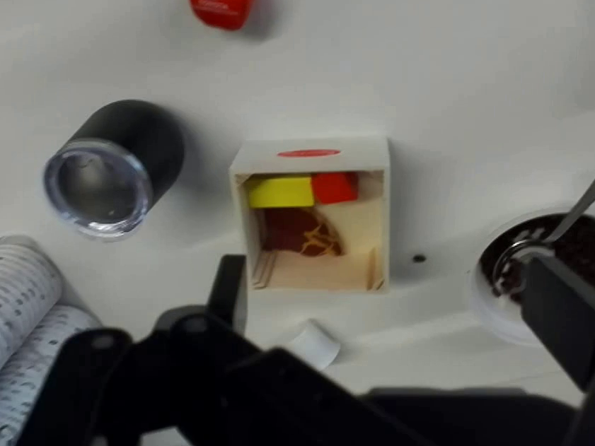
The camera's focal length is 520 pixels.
What's the camera's distance to the spot at pixel (372,363)? about 62.4 centimeters
What's the camera's distance to the spot at pixel (78,230)? about 40.0 centimeters
What's the camera's distance to the spot at pixel (398,382)? about 63.4 centimeters
What's the camera's distance to the spot at pixel (249,333)? about 61.2 centimeters
What's the camera's distance to the spot at pixel (410,20)? about 41.7 centimeters
What's the camera's distance to the spot at pixel (28,395)? about 51.7 centimeters
Depth reading at the spot at pixel (313,133)? about 47.6 centimeters
